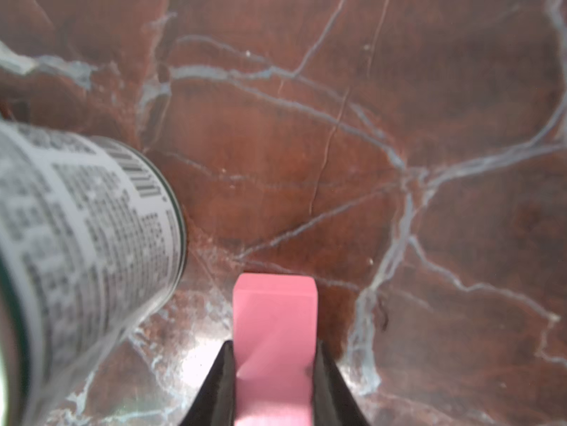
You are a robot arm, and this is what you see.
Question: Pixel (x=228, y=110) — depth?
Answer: 0.087 metres

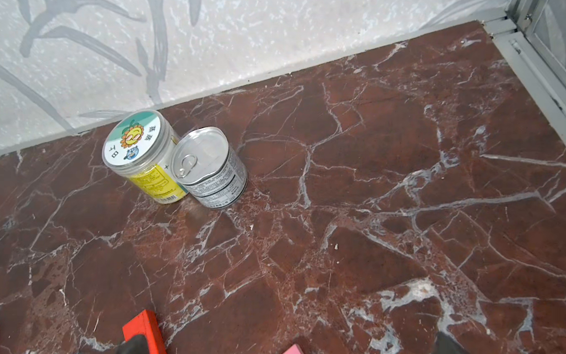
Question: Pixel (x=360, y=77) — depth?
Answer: 0.410 metres

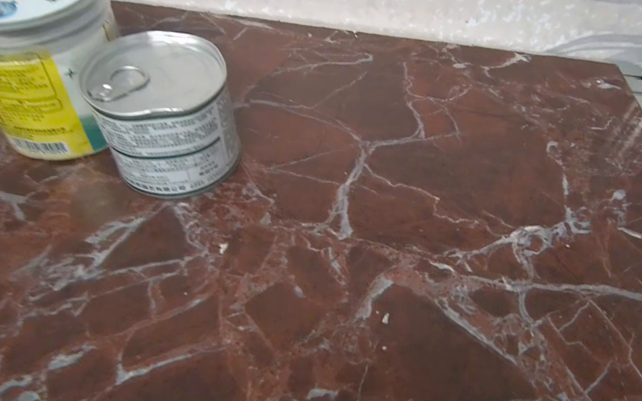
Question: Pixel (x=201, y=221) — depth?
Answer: 0.285 metres

